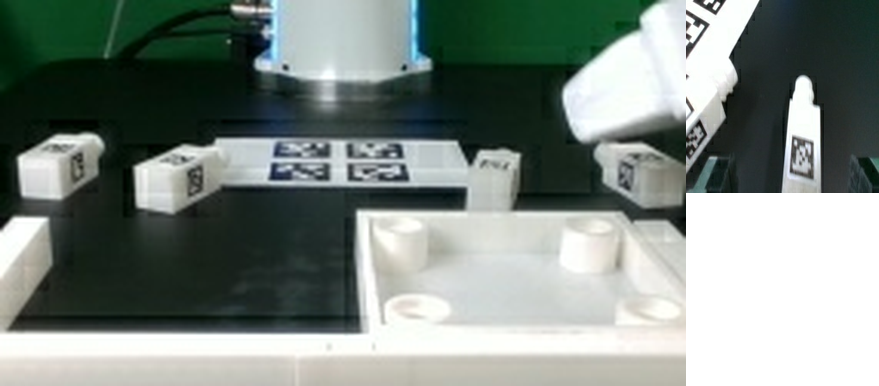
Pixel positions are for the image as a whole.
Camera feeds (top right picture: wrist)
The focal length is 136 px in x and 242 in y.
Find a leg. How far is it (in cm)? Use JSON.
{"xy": [804, 120], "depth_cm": 13.0}
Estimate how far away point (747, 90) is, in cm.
17.5
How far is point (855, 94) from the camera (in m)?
0.187
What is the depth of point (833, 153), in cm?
15.5
